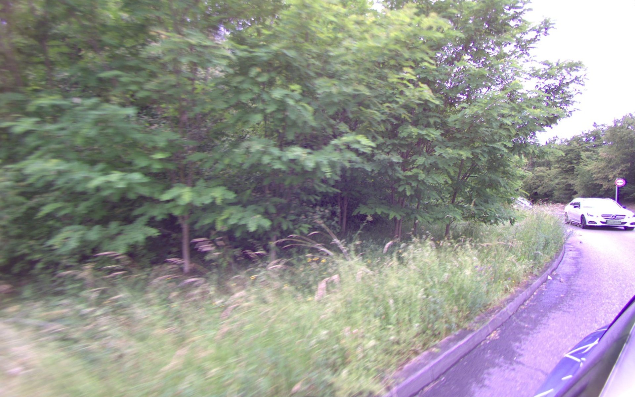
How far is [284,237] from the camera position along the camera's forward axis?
5.21 metres

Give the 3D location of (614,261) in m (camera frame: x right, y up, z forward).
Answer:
(6.94, -1.48, 7.56)

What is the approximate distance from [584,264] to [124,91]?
8.98 metres

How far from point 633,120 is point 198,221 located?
36.2 m

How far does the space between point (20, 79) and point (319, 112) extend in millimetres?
3210

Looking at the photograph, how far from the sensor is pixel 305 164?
3.01 metres

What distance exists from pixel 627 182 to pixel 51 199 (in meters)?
35.4

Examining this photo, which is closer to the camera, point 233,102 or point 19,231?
point 233,102

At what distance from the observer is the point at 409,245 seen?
6875 mm

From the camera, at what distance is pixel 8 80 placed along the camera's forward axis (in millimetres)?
3995

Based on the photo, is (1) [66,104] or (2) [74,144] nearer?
(2) [74,144]

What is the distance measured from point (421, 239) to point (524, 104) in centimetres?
368

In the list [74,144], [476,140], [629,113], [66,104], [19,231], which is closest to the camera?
[74,144]

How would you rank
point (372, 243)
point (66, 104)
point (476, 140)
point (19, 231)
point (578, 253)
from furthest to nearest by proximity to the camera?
point (578, 253), point (372, 243), point (476, 140), point (19, 231), point (66, 104)

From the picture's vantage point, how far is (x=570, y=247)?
962 centimetres

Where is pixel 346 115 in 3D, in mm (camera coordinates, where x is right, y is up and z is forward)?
(397, 917, 3946)

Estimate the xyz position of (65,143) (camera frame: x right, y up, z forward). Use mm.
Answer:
(-2114, 424, 2803)

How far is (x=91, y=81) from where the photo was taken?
328 centimetres

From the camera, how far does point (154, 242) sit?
15.4 feet

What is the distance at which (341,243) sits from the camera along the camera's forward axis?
22.4 feet

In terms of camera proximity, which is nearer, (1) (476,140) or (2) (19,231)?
(2) (19,231)

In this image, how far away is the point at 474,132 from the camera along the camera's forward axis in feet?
18.5

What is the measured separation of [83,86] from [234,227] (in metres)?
2.02
